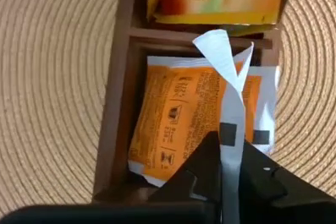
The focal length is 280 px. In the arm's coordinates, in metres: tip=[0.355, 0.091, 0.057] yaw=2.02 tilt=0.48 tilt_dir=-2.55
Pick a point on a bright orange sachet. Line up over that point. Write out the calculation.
Bright orange sachet: pixel (184, 119)
Where the gripper would land: (226, 143)
Offset right in the image ≈ -0.019 m
Offset up in the image ≈ 0.013 m
Image right, in the arm's axes = (cos(yaw), sin(yaw)) = (cos(2.02), sin(2.02)) = (-0.434, 0.901)
Image up, in the arm's axes = (-sin(yaw), cos(yaw)) = (-0.901, -0.434)
Move = offset right × image right + offset up × image up = -0.019 × (-0.434, 0.901) + 0.013 × (-0.901, -0.434) = (-0.003, -0.023) m
Goal = tip + move = (0.355, 0.091) + (-0.003, -0.023) = (0.352, 0.068) m
Distance to move = √((-0.003)² + (-0.023)²) = 0.023 m
Lined up already (within 0.02 m)? 0.023 ≥ 0.02, so no
